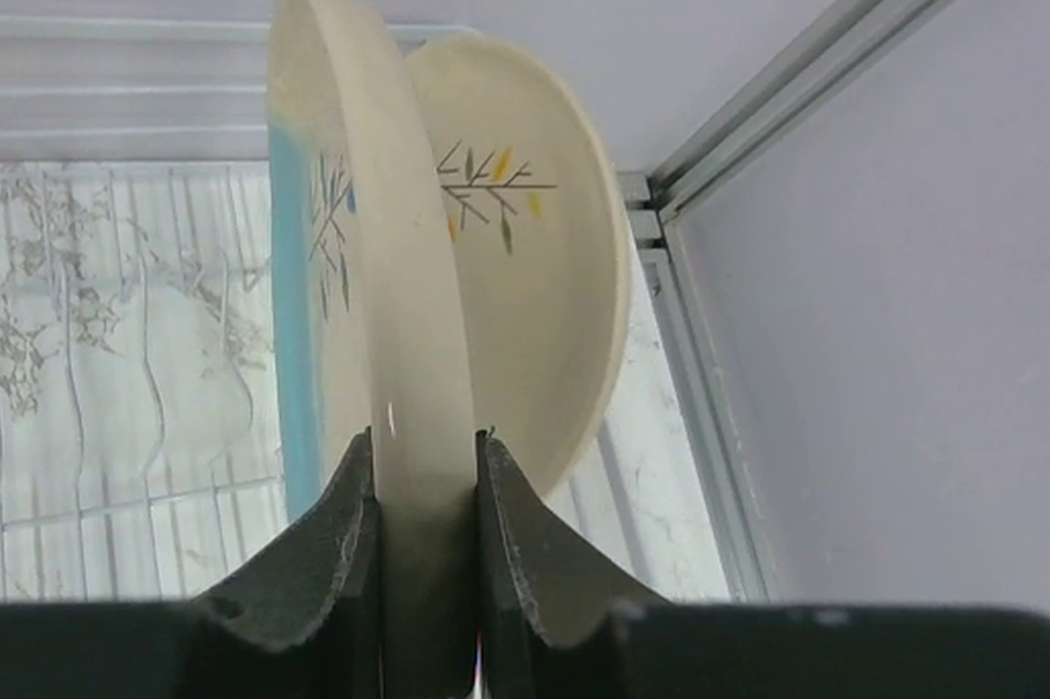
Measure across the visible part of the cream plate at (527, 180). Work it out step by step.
True size ≈ 16.3 cm
Opposite edges: (497, 41), (578, 457)
Size in the image = √((578 - 497)² + (457 - 41)²) = 424 px
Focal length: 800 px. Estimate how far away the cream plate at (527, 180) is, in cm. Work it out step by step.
Distance from the camera = focal length · true size / size in the image = 800 · 16.3 / 424 = 30.8 cm
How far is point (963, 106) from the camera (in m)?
0.38
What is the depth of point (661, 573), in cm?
45.7
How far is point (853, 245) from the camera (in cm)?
44.9
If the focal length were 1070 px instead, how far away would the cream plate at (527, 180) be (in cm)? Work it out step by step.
Distance from the camera = focal length · true size / size in the image = 1070 · 16.3 / 424 = 41.1 cm
